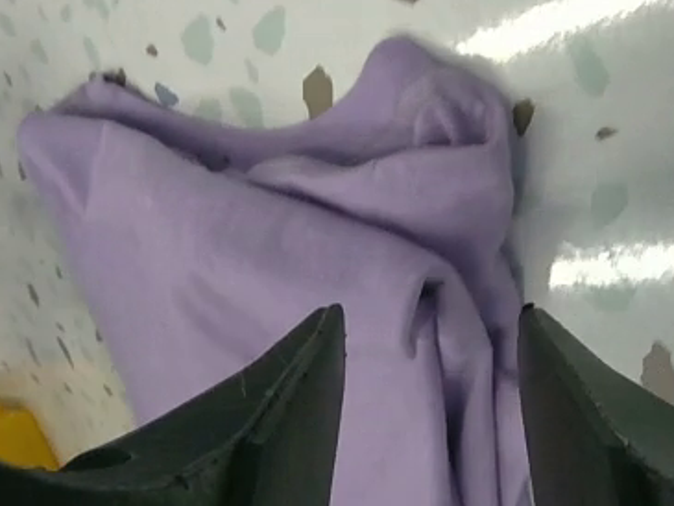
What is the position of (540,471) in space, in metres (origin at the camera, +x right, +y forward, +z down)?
(0.033, 0.117, 0.036)

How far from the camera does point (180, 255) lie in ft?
0.851

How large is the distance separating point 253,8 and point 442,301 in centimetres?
11.8

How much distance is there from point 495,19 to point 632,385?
11.0 centimetres

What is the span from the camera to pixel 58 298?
498mm

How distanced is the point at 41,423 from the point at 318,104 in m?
0.535

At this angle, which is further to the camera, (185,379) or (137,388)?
(137,388)

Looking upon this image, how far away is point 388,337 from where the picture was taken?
7.81 inches

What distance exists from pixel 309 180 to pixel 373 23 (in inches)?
1.95

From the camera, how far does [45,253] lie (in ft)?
1.576

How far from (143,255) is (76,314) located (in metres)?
0.223

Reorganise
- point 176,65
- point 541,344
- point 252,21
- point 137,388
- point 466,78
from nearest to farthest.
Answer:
point 541,344
point 466,78
point 252,21
point 176,65
point 137,388

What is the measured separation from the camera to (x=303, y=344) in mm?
121

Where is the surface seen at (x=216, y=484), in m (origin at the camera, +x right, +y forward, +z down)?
(-0.011, 0.068, 0.021)

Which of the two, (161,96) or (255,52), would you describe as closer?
(255,52)

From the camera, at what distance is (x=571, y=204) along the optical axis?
0.182 metres

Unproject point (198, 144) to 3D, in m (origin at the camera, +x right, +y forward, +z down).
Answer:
(-0.052, 0.288, -0.042)

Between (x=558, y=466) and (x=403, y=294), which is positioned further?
(x=403, y=294)

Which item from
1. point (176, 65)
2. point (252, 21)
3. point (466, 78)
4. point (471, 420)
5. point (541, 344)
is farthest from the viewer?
point (176, 65)

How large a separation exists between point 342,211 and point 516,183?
0.052 m

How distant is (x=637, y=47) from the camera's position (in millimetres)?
152

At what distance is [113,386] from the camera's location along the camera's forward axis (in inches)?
19.41

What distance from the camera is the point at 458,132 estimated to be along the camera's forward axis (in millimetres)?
188
